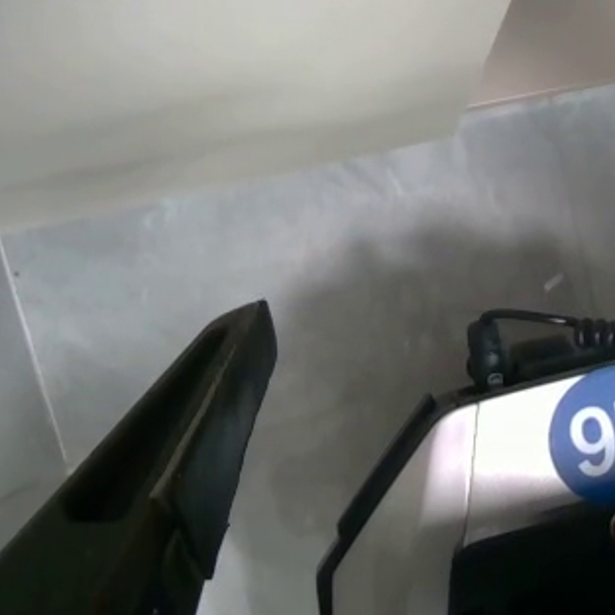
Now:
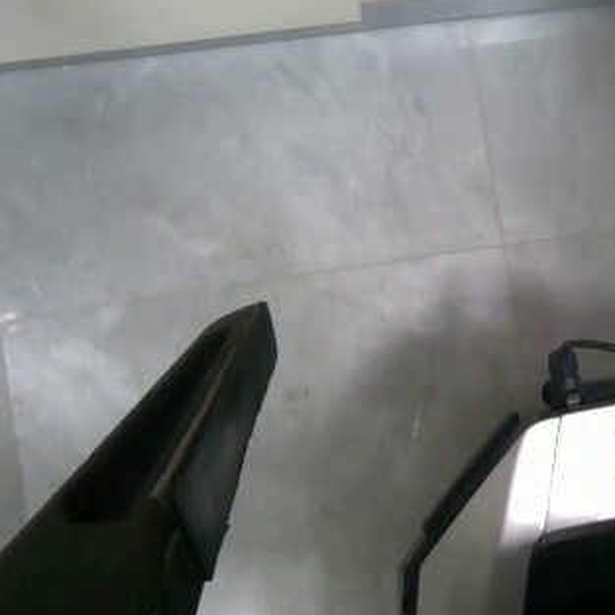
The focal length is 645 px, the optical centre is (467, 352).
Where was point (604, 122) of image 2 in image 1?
out of view
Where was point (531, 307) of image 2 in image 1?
out of view
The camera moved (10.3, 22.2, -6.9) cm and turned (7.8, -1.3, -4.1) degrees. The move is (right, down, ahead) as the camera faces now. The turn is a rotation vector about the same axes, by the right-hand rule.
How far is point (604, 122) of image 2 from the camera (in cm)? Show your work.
Match in image 1: out of view, so can't triangulate
Depth ≈ 74.2 cm
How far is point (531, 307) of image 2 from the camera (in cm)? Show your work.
Match in image 1: out of view, so can't triangulate
Depth ≈ 73.1 cm
